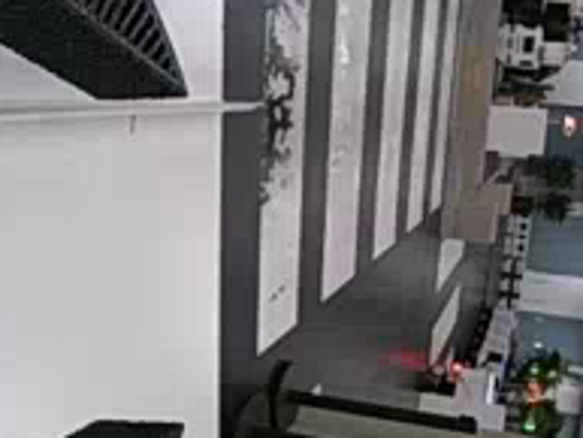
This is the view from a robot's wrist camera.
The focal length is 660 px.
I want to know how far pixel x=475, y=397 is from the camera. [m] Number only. 6.640
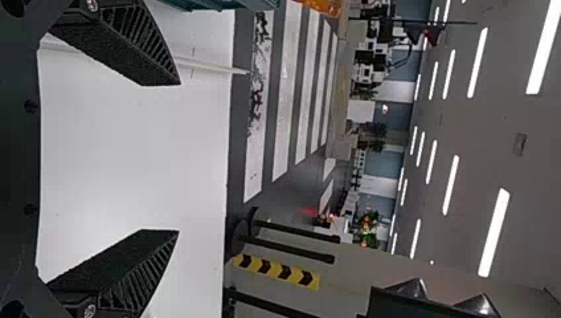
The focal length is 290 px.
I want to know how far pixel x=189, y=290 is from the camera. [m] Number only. 0.595
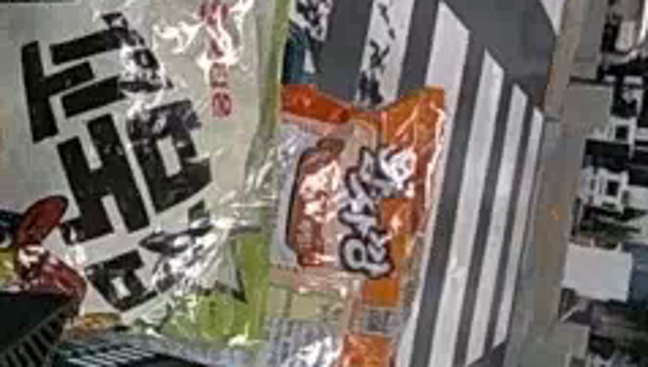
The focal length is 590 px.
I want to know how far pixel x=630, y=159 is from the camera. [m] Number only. 8.376
